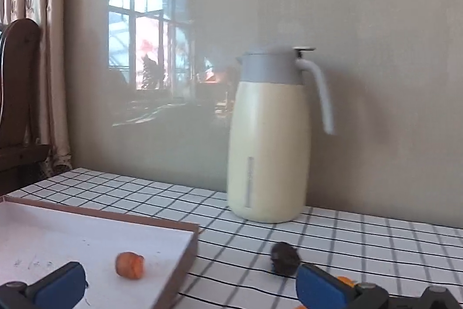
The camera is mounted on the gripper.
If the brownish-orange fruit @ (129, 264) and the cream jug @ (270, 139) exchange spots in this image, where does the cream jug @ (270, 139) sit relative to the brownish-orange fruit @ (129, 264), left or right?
Left
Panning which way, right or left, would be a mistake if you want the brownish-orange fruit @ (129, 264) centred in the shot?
Right
